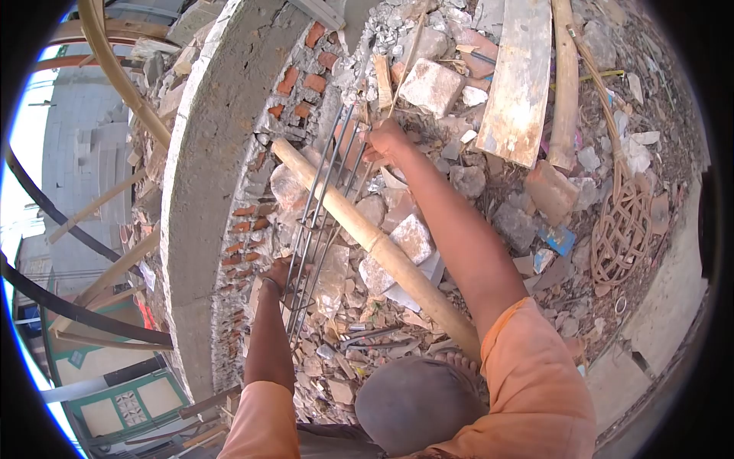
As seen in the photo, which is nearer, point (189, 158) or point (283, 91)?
point (189, 158)

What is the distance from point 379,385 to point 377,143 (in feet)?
1.23

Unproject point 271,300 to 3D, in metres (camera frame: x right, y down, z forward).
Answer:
(-0.190, 0.165, 0.469)

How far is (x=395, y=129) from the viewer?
0.39m

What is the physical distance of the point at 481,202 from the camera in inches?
16.96

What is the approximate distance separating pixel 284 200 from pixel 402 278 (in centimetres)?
30.0

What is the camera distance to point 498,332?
19.0cm

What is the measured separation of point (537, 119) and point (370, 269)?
0.42 metres

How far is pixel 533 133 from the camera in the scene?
0.30 metres

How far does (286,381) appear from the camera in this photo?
1.050 feet

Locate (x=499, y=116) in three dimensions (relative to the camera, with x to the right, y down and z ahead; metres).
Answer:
(0.259, -0.200, 0.342)

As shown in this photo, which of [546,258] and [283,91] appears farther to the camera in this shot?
[283,91]

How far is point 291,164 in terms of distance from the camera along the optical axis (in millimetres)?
488

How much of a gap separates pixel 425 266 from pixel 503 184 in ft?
0.76

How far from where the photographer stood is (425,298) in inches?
14.08

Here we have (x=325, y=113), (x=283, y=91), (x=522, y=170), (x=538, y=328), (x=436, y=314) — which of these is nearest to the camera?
(x=538, y=328)

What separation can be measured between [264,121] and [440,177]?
1.296 feet

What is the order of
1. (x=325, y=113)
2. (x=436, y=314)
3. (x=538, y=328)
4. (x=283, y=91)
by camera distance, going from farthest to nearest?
(x=325, y=113) → (x=283, y=91) → (x=436, y=314) → (x=538, y=328)

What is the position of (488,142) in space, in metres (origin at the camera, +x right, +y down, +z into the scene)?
(0.238, -0.151, 0.363)

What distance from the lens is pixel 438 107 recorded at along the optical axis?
1.236 ft

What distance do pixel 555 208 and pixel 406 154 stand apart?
11.79 inches

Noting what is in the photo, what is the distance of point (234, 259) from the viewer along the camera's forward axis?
65.5 cm
